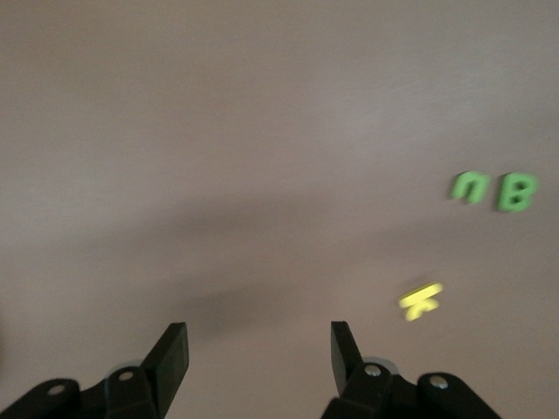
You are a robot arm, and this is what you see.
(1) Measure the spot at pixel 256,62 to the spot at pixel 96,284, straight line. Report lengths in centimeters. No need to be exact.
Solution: Best guess: 25 centimeters.
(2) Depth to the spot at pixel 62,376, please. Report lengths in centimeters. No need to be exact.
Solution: It's roughly 33 centimeters from the lens.
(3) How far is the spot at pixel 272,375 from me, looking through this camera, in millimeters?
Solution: Depth: 322 millimeters.
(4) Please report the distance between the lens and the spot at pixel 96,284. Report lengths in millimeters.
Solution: Roughly 321 millimeters.
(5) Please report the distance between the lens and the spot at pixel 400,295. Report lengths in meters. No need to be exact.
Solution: Around 0.31 meters.
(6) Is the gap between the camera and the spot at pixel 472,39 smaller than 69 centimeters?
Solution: yes
